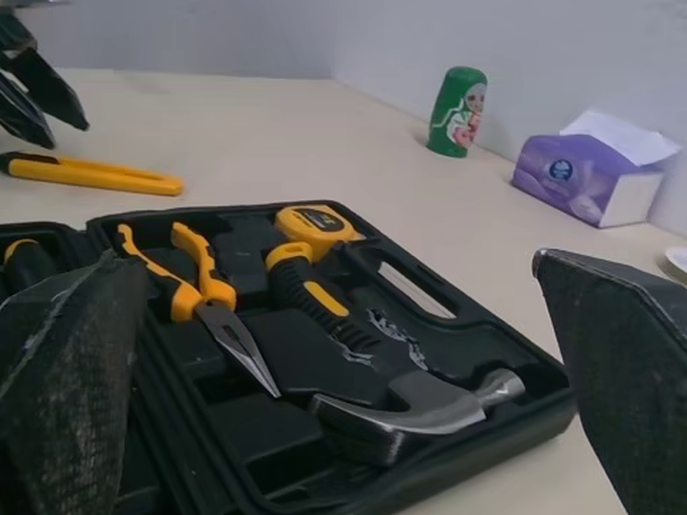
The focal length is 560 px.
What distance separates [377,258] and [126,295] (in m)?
0.275

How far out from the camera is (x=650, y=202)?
0.627 m

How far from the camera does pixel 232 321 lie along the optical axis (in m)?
0.269

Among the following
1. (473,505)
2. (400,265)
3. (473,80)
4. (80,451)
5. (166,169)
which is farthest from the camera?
(473,80)

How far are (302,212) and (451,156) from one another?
1.242 ft

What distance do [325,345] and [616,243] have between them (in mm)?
396

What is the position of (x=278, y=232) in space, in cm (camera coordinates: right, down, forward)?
(-4.3, -1.6, 36.2)

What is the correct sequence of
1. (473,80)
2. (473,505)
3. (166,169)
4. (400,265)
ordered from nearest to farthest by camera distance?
(473,505) → (400,265) → (166,169) → (473,80)

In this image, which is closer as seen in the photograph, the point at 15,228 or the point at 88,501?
the point at 88,501

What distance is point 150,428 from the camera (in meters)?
0.202

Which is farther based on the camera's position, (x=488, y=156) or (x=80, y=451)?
(x=488, y=156)

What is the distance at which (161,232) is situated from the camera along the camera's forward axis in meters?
0.342

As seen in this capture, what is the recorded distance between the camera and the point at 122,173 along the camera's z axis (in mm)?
433

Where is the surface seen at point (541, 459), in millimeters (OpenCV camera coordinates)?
(87, 89, 257)

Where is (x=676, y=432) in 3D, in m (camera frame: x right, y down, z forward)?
(0.038, 0.020, 0.067)

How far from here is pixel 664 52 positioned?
604 millimetres

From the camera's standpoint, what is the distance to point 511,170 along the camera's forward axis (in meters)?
0.711

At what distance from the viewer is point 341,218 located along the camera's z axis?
394 millimetres

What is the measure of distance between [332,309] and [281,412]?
0.077 metres

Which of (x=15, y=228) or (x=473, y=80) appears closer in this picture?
(x=15, y=228)

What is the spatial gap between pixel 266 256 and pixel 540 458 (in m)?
0.184

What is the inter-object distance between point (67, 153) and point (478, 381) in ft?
1.242

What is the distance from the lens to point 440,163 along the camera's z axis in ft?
2.214
